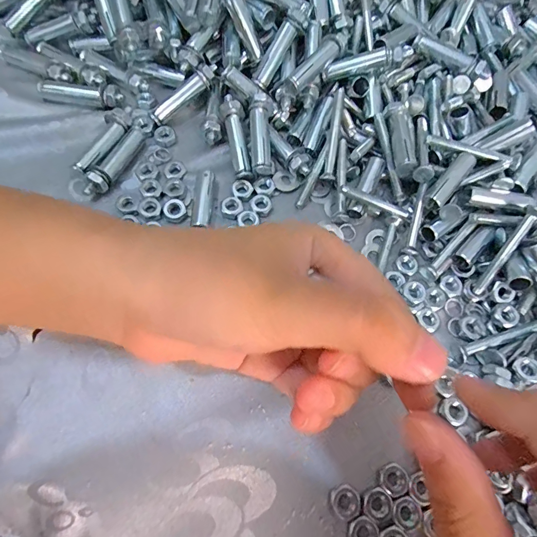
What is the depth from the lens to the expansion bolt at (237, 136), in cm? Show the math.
Edge pixels: (228, 94), (248, 179)
Real size across the view ≈ 5.6 cm
Size in pixels = √((248 − 228)² + (179 − 94)²) = 87 px
Focal length ≈ 380 px
Distance from the camera = focal length × real size ÷ size in pixels = 380 × 5.6 ÷ 87 = 24.5 cm
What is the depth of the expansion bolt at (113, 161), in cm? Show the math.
Edge pixels: (86, 192), (145, 133)
Real size across the view ≈ 5.1 cm
Size in pixels = √((145 − 86)² + (192 − 133)²) = 83 px
Distance from the camera = focal length × real size ÷ size in pixels = 380 × 5.1 ÷ 83 = 23.3 cm
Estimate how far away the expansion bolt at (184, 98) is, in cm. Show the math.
Edge pixels: (155, 122), (216, 65)
Real size across the view ≈ 5.6 cm
Size in pixels = √((216 − 155)² + (122 − 65)²) = 83 px
Distance from the camera = focal length × real size ÷ size in pixels = 380 × 5.6 ÷ 83 = 25.6 cm
